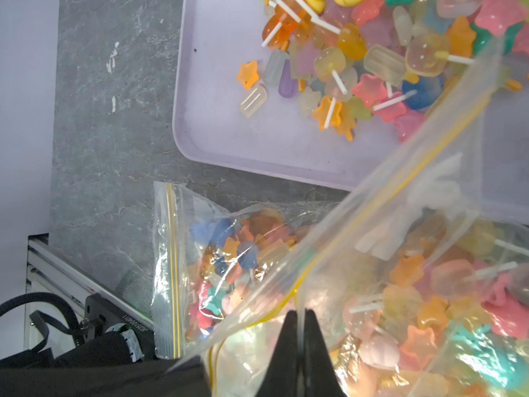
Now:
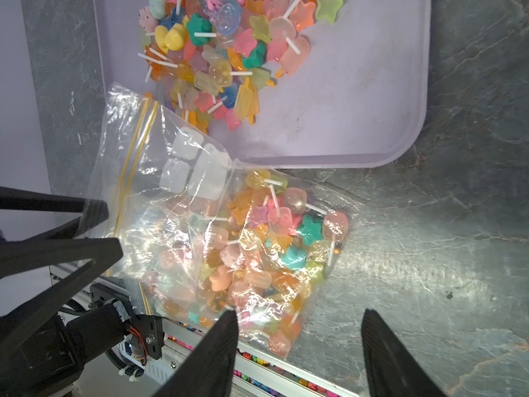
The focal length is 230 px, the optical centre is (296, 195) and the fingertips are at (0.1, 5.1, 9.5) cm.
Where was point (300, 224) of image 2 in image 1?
out of view
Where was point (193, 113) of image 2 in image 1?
[339, 106]
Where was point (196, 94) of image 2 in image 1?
[356, 78]
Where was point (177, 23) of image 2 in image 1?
out of view
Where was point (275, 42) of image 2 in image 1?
out of view
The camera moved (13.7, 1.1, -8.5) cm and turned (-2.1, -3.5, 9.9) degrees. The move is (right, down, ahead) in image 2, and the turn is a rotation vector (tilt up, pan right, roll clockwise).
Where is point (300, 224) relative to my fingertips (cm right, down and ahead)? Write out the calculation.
In image 1: out of view, so can't triangulate
Depth ~ 20.0 cm
Right of the camera ~ 0.4 cm
Down from the camera ~ 2.3 cm
Offset = (right, down, depth) - fingertips = (0.4, 2.3, 20.0) - (0.1, 5.1, 9.5) = (0.3, -2.8, 10.5) cm
Between the fingers? no
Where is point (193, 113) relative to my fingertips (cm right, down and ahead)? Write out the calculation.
In image 1: (339, 106)
Lens distortion: small
With the camera's turn undone = (339, 106) rotated by (2.1, 3.5, -9.9) degrees = (337, 88)
Parallax in x = 337 - 193 = 144 px
Pixels from centre = 337 - 296 = 41 px
Depth = (focal length * move right - pixels from centre * move ahead) / parallax = (230 * 13.7 - 41 * (-8.5)) / 144 = (3151 - (-348.5)) / 144 = 3499.5 / 144 = 24.3 cm
Right of the camera ~ -10.9 cm
Down from the camera ~ -8.1 cm
Offset = (right, down, depth) - fingertips = (-10.9, -8.1, 24.3) - (0.1, 5.1, 9.5) = (-11.0, -13.2, 14.8) cm
Between the fingers? no
